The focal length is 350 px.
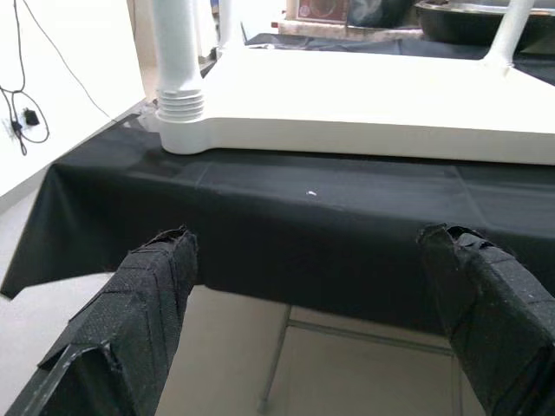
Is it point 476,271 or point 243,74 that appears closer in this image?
point 476,271

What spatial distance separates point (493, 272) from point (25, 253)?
13.12 inches

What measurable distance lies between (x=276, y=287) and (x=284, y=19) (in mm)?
1235

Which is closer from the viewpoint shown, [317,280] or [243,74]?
[317,280]

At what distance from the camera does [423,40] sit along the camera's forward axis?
0.942 metres

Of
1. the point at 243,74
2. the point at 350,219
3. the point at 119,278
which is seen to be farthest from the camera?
the point at 243,74

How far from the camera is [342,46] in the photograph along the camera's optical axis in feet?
2.613

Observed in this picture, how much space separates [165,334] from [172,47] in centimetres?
26.4

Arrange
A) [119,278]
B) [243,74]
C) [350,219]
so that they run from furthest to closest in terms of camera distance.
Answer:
[243,74], [350,219], [119,278]

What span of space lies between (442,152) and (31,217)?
36.0 centimetres

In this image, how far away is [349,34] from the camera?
47.09 inches

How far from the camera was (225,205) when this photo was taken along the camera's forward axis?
27.0cm

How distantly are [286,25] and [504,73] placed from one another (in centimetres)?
85.5

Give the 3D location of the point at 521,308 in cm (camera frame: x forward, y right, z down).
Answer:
(6.4, 4.4, 2.0)

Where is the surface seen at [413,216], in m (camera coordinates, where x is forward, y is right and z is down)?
(0.252, 0.096, 0.011)

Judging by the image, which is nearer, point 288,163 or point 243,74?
point 288,163

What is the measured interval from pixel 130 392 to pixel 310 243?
0.199 metres

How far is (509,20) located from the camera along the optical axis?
548mm

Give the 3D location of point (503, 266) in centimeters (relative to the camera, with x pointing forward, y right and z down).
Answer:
(7.4, 4.7, 1.4)

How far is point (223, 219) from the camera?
269 mm

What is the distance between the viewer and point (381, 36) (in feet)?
2.963

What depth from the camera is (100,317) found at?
2.48 inches

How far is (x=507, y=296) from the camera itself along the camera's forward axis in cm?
6.7
